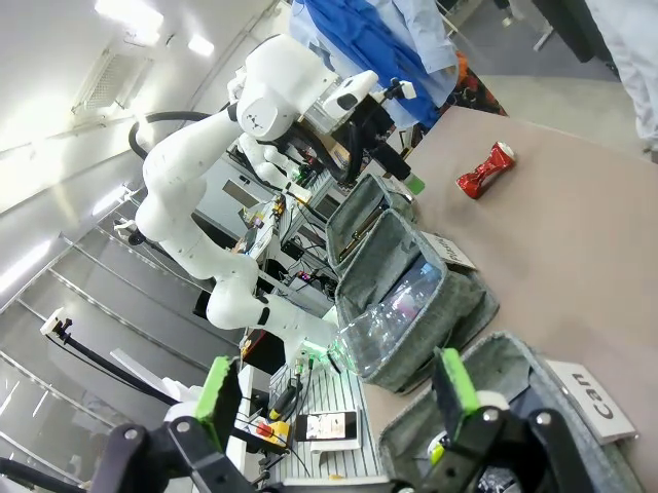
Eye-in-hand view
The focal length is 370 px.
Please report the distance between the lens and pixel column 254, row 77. 52.2cm
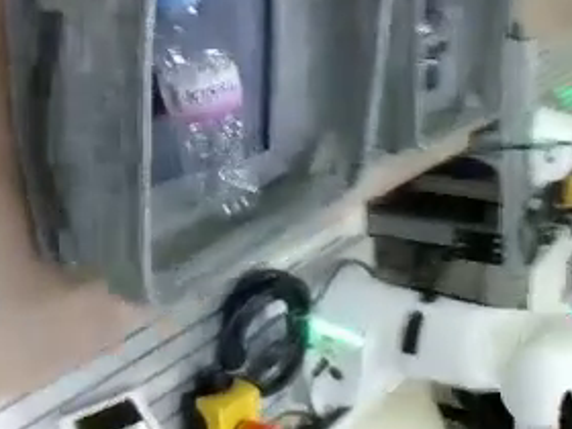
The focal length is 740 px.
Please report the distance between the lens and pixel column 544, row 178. 200.8cm
